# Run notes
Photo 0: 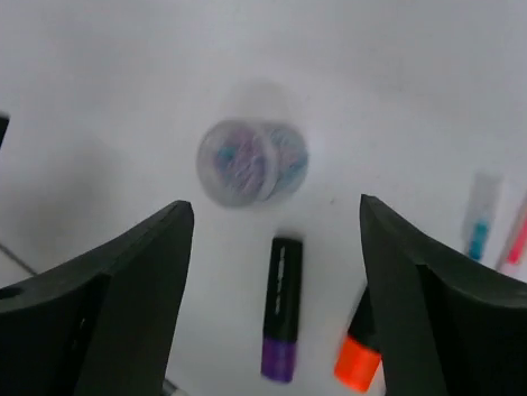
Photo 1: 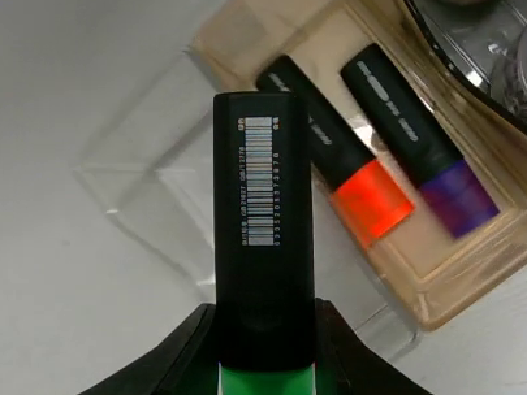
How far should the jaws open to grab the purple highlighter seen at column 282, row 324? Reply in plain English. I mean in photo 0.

0.024 metres or so.

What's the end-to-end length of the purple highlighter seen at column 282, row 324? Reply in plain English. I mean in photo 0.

Maybe 0.105 metres.

